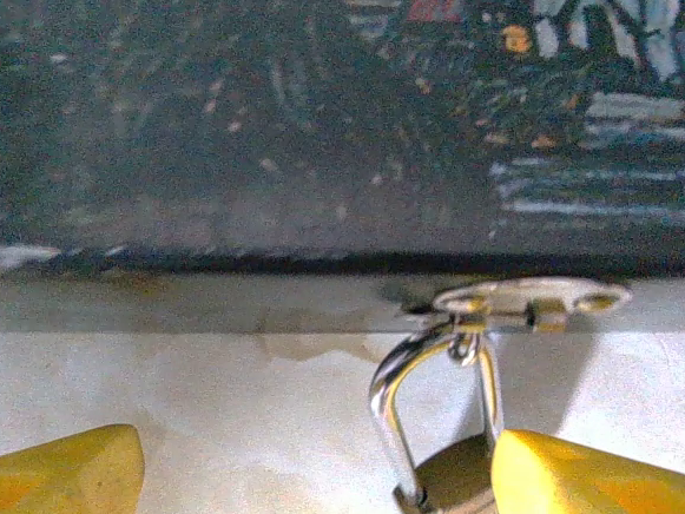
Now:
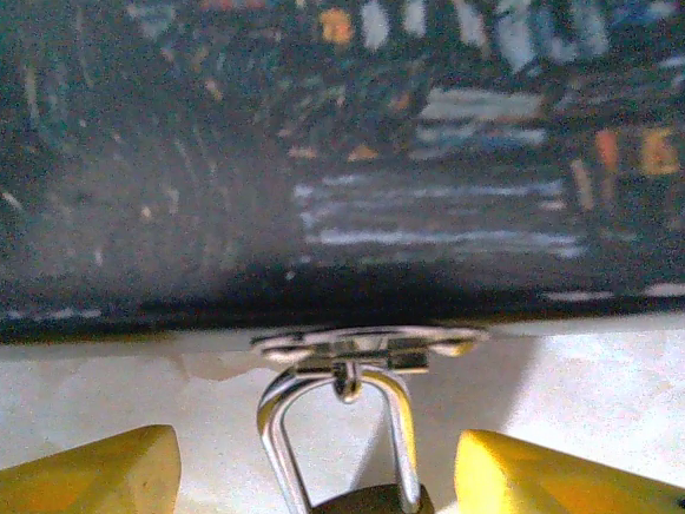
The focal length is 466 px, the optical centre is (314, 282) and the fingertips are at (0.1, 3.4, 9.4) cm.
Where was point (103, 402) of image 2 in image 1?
[192, 376]
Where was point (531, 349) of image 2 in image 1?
[591, 344]
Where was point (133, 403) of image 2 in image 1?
[220, 378]
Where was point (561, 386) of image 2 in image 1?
[617, 379]
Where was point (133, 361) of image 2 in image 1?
[220, 340]
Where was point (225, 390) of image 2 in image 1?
[306, 369]
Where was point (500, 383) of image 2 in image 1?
[563, 373]
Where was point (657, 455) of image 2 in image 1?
out of view
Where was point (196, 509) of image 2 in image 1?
[275, 478]
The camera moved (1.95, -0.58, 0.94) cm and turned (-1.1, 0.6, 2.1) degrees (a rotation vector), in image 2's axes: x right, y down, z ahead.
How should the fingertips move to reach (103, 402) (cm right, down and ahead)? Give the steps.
In image 1: (192, 376)
Lens distortion: small
Corrected for the turn = (192, 376) rotated by (1.1, -0.6, -2.1) degrees = (191, 371)
Parallax in x = 191 - 103 = 88 px
Pixels from centre = 191 - 314 = -123 px
Depth = (focal length * move right - pixels from centre * move ahead) / parallax = (466 * 1.95 - (-123) * 0.94) / 88 = (908.7 - (-115.62)) / 88 = 1024.32 / 88 = 11.6 cm
Right of the camera = (x - centre x) * depth / focal length = (103 - 314) * 11.6 / 466 = -5.3 cm
Down from the camera = (y - centre y) * depth / focal length = (402 - 282) * 11.6 / 466 = 3.0 cm
Offset = (right, down, depth) - fingertips = (-5.3, 3.0, 11.6) - (0.1, 3.4, 9.4) = (-5.4, -0.4, 2.2) cm
Between the fingers? no
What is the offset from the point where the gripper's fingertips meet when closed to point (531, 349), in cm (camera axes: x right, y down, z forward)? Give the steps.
In image 1: (591, 344)
Lens distortion: small
Corrected for the turn = (591, 344) rotated by (1.1, -0.6, -2.1) degrees = (586, 325)
Parallax in x = 586 - 531 = 55 px
Pixels from centre = 586 - 314 = 272 px
Depth = (focal length * move right - pixels from centre * move ahead) / parallax = (466 * 1.95 - 272 * 0.94) / 55 = (908.7 - 255.68) / 55 = 653.02 / 55 = 11.9 cm
Right of the camera = (x - centre x) * depth / focal length = (531 - 314) * 11.9 / 466 = 5.5 cm
Down from the camera = (y - centre y) * depth / focal length = (349 - 282) * 11.9 / 466 = 1.7 cm
Offset = (right, down, depth) - fingertips = (5.5, 1.7, 11.9) - (0.1, 3.4, 9.4) = (5.4, -1.7, 2.5) cm
Between the fingers? no
